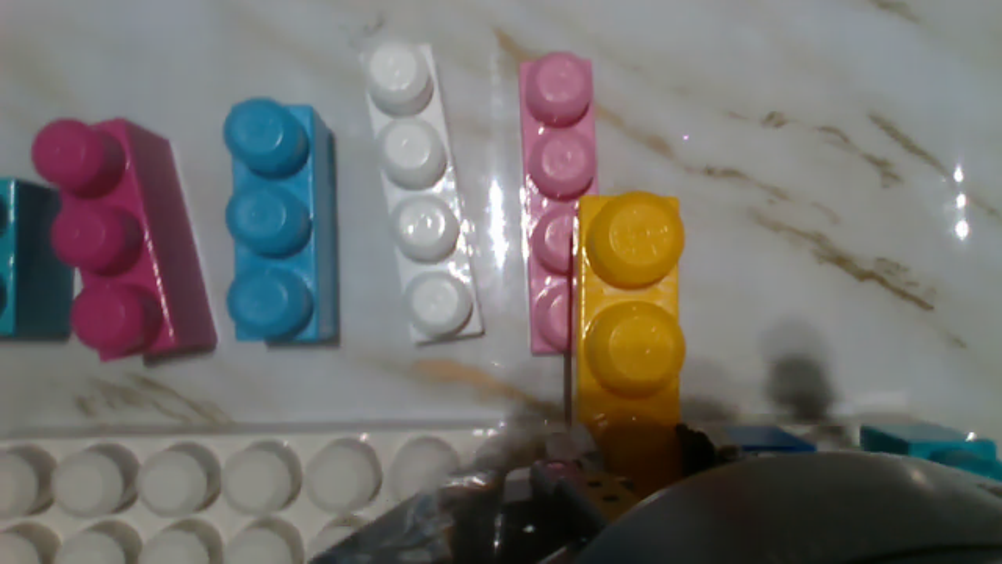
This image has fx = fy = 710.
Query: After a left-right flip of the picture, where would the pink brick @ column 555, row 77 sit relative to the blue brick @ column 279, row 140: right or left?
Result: Left.
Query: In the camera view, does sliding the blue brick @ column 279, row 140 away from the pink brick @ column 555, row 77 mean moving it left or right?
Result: Left.
